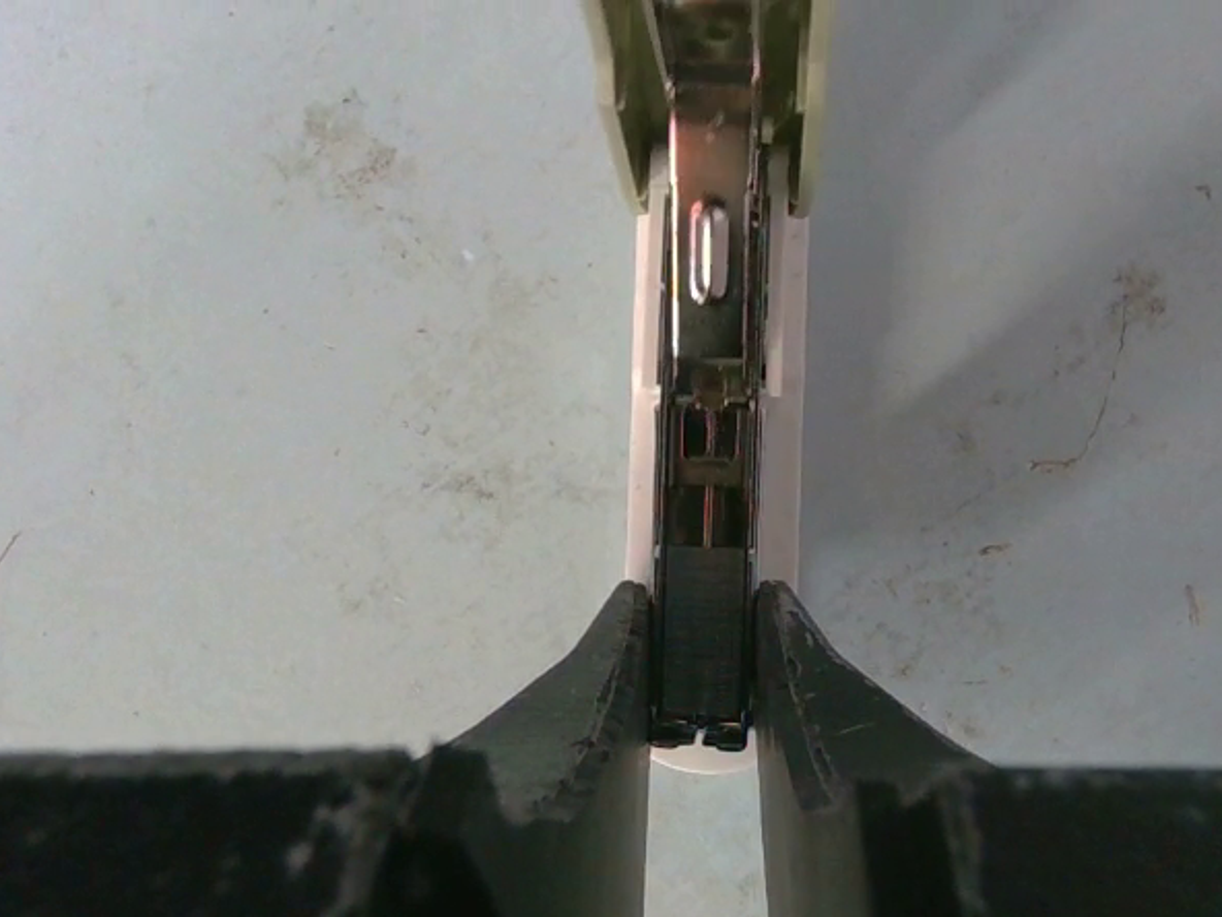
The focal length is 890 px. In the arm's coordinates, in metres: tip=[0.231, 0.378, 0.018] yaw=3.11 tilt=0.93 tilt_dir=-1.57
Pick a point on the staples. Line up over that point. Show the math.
Staples: pixel (700, 635)
Where the gripper would land: (702, 604)
Gap right in the picture: about 0.000 m
Gap up in the picture: about -0.004 m
Picture right, in the arm's axes = (cos(yaw), sin(yaw)) = (cos(3.11), sin(3.11)) = (-1.000, 0.032)
Picture up, in the arm's axes = (-sin(yaw), cos(yaw)) = (-0.032, -1.000)
Move = gap right * picture right + gap up * picture up = 0.000 * (-1.000, 0.032) + (-0.004) * (-0.032, -1.000) = (0.000, 0.004) m
New position = tip + move = (0.231, 0.378) + (0.000, 0.004) = (0.231, 0.382) m
Length of the move = sqrt(0.000^2 + 0.004^2) = 0.004 m
Already lined up (within 0.02 m)? 0.004 < 0.02, so yes
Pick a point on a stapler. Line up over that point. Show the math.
Stapler: pixel (717, 312)
Where the gripper would land: (702, 604)
Gap right in the picture: about 0.004 m
Gap up in the picture: about 0.043 m
Picture right, in the arm's axes = (cos(yaw), sin(yaw)) = (cos(3.11), sin(3.11)) = (-1.000, 0.032)
Picture up, in the arm's axes = (-sin(yaw), cos(yaw)) = (-0.032, -1.000)
Move = gap right * picture right + gap up * picture up = 0.004 * (-1.000, 0.032) + 0.043 * (-0.032, -1.000) = (-0.005, -0.043) m
New position = tip + move = (0.231, 0.378) + (-0.005, -0.043) = (0.226, 0.335) m
Length of the move = sqrt((-0.005)^2 + (-0.043)^2) = 0.043 m
Already lined up (within 0.02 m)? 0.043 >= 0.02, so no
